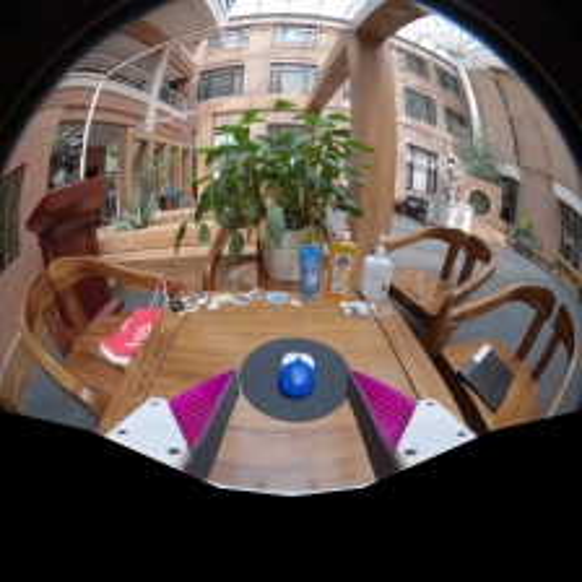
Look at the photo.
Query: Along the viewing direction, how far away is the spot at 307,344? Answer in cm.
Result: 49.4 centimetres or so.
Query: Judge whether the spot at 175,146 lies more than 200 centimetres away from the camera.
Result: yes
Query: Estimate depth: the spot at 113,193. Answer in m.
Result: 4.082 metres.
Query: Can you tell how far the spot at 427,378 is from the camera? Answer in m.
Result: Its depth is about 0.386 metres.
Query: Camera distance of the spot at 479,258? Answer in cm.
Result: It's roughly 100.0 centimetres from the lens.
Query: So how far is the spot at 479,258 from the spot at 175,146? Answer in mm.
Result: About 7795 millimetres, straight-line.
